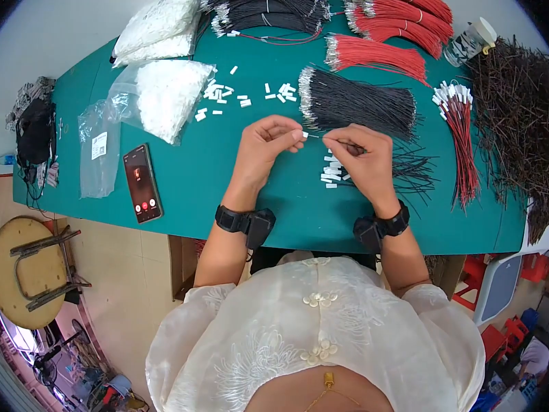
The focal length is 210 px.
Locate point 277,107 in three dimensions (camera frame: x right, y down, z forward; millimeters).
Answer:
(5, -180, 355)

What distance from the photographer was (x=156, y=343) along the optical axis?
7.50 inches

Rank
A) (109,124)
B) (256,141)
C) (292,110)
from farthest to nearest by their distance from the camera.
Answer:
1. (109,124)
2. (292,110)
3. (256,141)

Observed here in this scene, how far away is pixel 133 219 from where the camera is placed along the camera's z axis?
391mm

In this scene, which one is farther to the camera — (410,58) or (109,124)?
(109,124)

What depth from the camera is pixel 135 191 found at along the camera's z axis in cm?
38.6

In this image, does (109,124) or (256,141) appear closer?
(256,141)

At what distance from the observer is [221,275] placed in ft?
1.087

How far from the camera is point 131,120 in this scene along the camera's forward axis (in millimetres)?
348

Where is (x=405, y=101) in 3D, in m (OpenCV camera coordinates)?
(0.247, -0.197, 0.306)

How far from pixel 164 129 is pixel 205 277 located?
286 mm

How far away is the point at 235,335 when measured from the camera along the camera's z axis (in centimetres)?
21.5

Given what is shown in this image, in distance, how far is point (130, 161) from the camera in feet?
1.254

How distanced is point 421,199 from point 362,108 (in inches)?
8.20

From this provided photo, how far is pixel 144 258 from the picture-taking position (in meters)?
1.213

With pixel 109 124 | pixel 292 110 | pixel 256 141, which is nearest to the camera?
pixel 256 141

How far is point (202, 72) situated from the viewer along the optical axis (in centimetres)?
34.1

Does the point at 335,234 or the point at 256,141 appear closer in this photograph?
the point at 256,141

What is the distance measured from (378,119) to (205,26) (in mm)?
442

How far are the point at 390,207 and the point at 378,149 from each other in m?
0.090

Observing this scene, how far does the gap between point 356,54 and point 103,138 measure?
0.607 metres

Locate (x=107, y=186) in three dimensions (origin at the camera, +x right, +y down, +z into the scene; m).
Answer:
(-0.392, -0.048, 0.382)

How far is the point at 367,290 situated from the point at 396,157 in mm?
246
